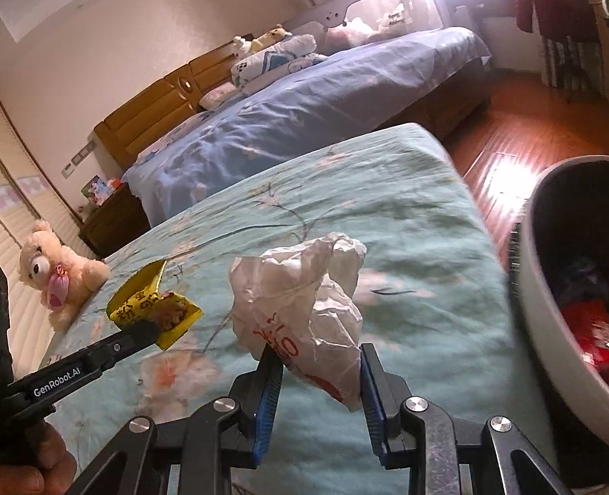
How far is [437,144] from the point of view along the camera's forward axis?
0.296 meters

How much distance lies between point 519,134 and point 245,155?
4.235 ft

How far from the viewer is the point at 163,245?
0.429m

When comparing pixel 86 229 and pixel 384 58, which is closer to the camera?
pixel 384 58

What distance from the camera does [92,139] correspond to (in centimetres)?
188.6

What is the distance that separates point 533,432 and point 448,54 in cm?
138.7

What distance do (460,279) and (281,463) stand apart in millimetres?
146

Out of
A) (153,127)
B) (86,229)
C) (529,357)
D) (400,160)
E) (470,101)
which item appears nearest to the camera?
(529,357)

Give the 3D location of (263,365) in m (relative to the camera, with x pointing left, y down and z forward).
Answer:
(0.015, 0.041, 0.095)

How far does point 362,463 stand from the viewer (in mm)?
105

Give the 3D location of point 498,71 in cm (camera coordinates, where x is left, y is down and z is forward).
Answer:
(-159.4, -155.3, 169.5)

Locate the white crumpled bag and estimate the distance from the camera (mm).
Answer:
(301, 310), 95 mm

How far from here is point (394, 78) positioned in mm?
804

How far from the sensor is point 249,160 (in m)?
0.621

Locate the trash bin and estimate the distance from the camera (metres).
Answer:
(541, 329), 0.092 metres

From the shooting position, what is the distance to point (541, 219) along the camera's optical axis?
5.24 inches

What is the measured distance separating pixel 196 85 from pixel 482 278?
281.1 cm

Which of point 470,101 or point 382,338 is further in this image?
point 470,101

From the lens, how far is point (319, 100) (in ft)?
2.272
